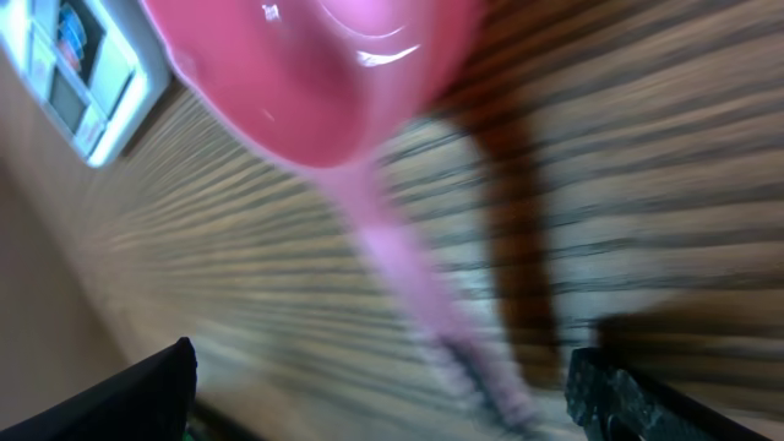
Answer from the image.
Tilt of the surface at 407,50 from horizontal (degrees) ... 6
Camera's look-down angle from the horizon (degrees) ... 42
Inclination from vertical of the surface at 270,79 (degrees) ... 66
